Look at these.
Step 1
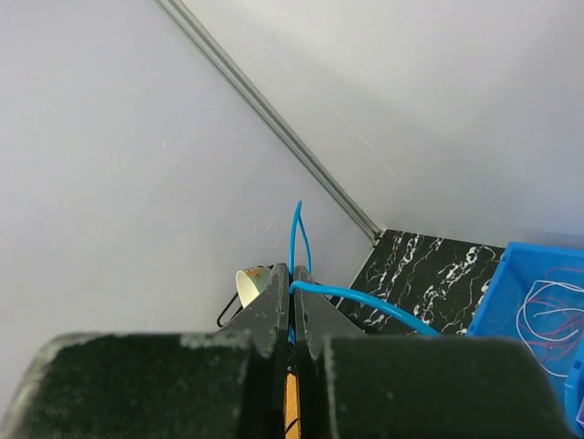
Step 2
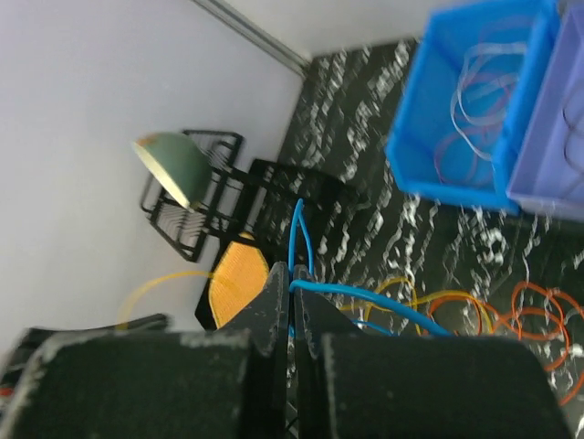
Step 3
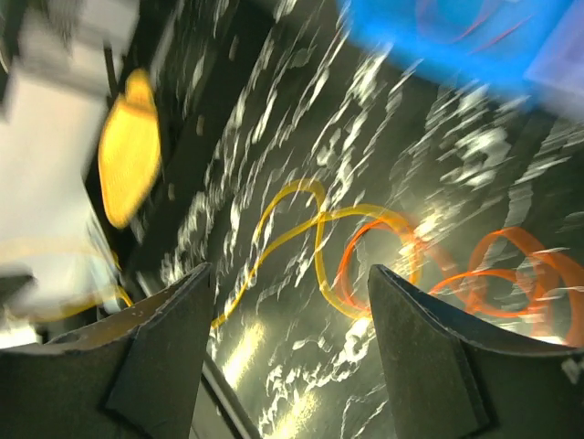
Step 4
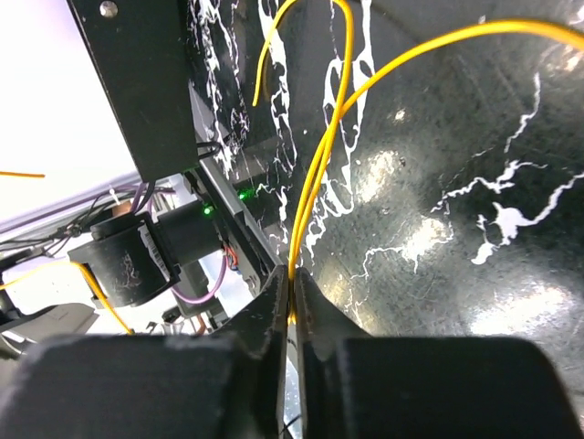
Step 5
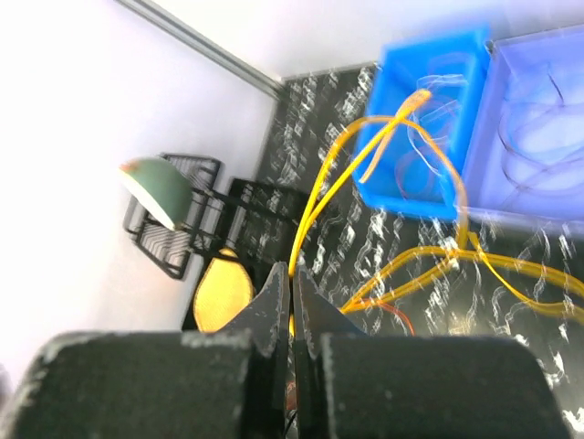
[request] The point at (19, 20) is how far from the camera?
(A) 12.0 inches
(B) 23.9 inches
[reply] B
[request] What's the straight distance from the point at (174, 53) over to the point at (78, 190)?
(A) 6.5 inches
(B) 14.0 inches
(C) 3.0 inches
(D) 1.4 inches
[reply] B
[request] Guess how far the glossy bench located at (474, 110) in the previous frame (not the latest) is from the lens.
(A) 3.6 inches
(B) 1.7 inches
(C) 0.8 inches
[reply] A
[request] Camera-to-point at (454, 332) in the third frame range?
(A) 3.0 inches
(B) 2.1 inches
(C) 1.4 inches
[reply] A
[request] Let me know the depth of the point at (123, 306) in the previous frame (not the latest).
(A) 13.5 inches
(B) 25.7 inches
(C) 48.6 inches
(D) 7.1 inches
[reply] A
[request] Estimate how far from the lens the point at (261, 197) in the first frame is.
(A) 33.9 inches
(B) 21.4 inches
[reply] A
